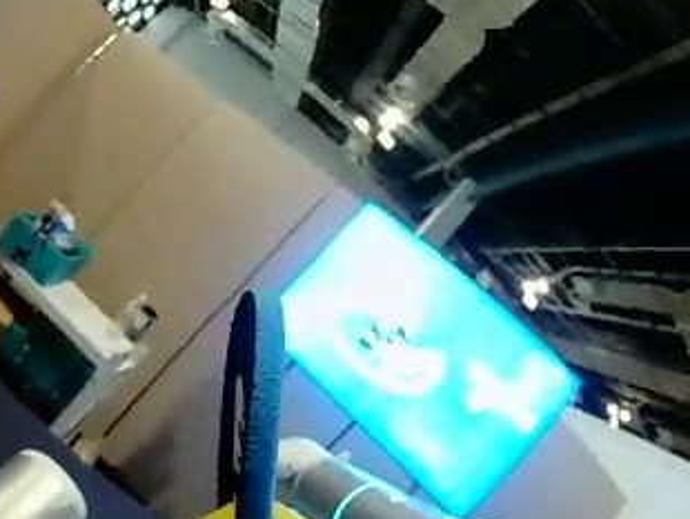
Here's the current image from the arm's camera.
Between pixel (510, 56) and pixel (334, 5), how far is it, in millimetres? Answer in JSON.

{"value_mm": 2306}

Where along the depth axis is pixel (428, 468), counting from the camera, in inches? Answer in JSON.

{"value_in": 57.3}

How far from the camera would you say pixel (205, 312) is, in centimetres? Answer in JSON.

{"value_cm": 207.5}

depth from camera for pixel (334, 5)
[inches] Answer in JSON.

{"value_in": 214.1}

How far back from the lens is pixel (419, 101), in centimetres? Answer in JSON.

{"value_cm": 583.1}

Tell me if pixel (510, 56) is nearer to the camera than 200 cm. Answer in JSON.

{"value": false}

